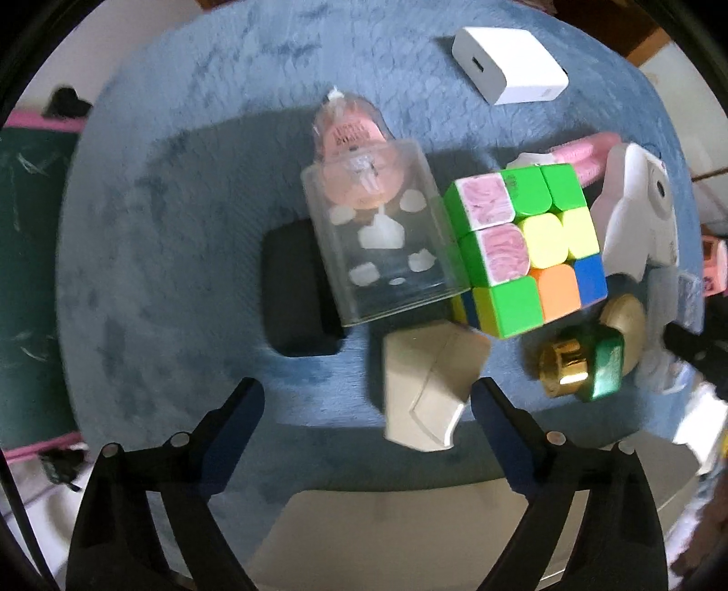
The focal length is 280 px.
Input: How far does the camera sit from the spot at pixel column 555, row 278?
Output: About 7.8 cm.
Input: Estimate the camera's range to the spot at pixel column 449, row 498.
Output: About 11.8 cm.
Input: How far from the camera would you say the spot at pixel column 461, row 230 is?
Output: About 9.0 cm.
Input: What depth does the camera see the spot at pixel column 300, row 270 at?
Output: About 11.7 cm.
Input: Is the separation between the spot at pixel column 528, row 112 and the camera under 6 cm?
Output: No.
